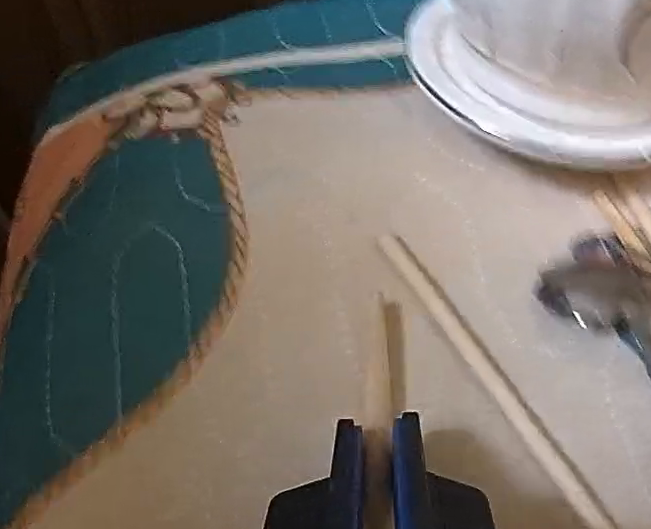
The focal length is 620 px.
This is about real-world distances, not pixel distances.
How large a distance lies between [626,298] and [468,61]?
0.080m

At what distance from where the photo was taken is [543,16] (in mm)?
131

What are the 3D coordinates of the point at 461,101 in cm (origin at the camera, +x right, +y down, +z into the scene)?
(3.7, -4.6, 16.5)

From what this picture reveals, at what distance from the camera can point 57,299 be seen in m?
0.158

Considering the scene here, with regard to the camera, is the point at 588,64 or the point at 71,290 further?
the point at 71,290

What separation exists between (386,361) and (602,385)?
5.2cm

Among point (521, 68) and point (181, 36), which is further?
point (181, 36)

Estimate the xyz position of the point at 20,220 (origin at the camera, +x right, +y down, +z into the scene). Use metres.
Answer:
(-0.101, -0.015, 0.186)

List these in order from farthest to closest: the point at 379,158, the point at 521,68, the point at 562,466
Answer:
the point at 379,158 → the point at 521,68 → the point at 562,466

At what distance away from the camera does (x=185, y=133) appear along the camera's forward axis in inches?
7.42

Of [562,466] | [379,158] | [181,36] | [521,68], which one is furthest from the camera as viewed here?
[181,36]

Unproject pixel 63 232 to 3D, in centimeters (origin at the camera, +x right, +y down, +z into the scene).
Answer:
(-7.8, -1.0, 17.2)

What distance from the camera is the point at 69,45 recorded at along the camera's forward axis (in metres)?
0.382

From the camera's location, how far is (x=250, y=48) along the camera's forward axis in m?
0.213

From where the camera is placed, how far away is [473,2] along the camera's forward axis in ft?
0.485

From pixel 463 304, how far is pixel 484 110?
0.055 m

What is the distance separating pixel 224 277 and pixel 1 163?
379mm

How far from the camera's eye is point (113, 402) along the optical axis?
0.458ft

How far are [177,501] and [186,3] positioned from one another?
34.6cm

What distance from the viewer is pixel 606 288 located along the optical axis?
149mm

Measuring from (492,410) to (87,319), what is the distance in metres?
0.104

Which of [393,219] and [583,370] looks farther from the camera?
[393,219]

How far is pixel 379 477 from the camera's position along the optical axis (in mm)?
122
